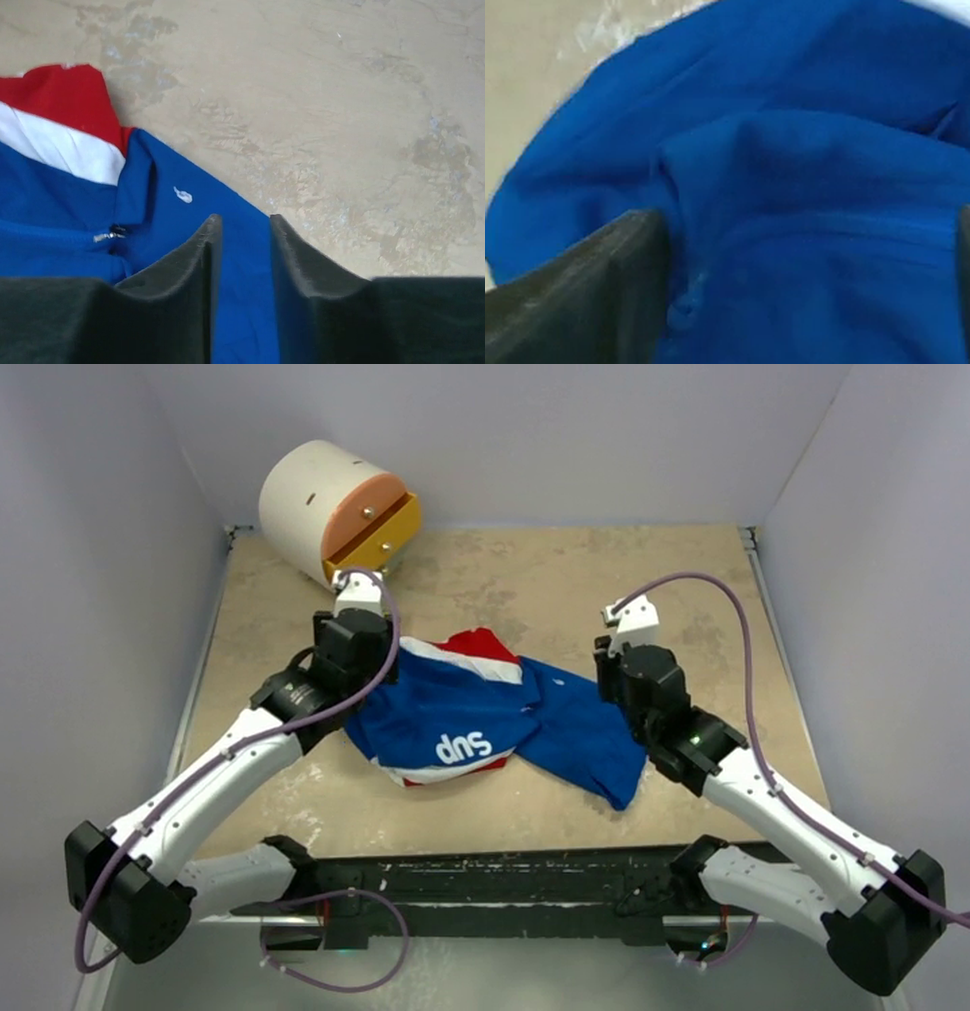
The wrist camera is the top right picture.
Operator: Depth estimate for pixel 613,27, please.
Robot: 38.7 centimeters
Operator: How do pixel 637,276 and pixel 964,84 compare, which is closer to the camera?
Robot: pixel 637,276
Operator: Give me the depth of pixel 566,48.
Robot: 39.2 centimeters
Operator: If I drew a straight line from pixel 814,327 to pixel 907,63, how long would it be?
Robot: 11.1 centimeters
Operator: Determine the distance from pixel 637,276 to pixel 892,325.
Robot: 15.7 centimeters
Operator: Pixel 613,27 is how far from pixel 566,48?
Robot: 2.7 centimeters
